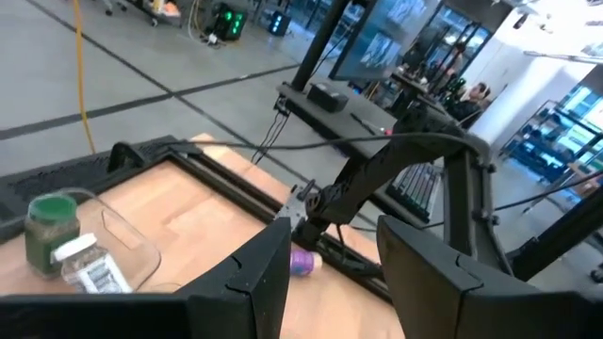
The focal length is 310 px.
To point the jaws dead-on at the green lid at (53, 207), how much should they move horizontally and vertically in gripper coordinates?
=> left by 31.1 cm / down by 10.7 cm
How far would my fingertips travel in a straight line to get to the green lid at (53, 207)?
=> 40.1 cm
